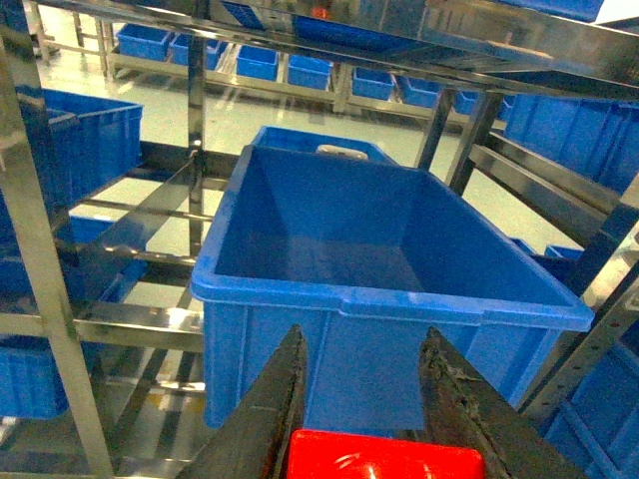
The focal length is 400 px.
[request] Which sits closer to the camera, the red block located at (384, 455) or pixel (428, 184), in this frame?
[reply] red block located at (384, 455)
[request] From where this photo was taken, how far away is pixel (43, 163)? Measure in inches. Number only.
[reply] 15.2
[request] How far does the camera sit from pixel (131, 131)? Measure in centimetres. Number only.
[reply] 104.3
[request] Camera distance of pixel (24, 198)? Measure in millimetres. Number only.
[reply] 379
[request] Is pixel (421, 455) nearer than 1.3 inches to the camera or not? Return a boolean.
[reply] False
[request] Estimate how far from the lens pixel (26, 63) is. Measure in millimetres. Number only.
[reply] 347
